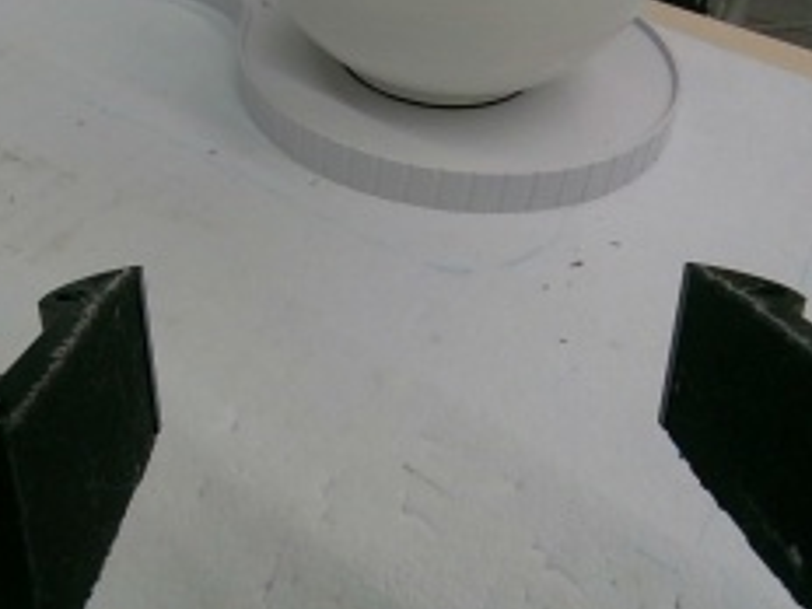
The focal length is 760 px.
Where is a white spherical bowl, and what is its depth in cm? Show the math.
Location: (456, 26)
Opposite edges: (299, 21), (628, 21)
Apparent span = 628 - 299 = 329 px
Physical span ≈ 10.1 cm
Depth = focal length × physical span / apparent span = 760 × 10.1 / 329 = 23.3 cm
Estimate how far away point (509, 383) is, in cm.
19.9
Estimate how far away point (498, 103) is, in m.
0.27
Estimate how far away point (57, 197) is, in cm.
23.9
